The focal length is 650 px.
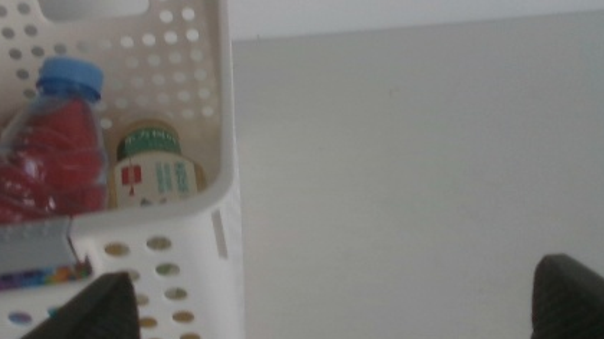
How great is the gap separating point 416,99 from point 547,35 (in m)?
0.16

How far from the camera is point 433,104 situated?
1.694 feet

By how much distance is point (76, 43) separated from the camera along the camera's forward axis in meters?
0.46

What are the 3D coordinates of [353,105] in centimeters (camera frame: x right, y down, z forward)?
(4.1, -5.2, 52.5)

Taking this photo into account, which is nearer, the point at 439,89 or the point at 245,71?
the point at 439,89

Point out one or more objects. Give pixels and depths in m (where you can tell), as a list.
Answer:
- water bottle (40,151)
- tea bottle (151,167): 0.384 m
- dustbin (170,246): 0.242 m

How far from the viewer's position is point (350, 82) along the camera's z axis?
555mm

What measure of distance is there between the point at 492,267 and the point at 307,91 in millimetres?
238

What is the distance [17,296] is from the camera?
254mm

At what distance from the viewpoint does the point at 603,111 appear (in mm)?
485

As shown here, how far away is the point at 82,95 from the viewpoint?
15.86 inches

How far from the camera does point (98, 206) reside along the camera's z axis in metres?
0.36

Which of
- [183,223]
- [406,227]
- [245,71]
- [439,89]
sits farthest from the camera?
[245,71]

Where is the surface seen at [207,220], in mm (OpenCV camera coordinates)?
(-33, 18, 234)

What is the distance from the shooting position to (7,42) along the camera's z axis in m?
0.45

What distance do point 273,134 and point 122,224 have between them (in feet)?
0.91

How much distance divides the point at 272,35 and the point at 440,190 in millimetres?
278

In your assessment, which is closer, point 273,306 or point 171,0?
point 273,306
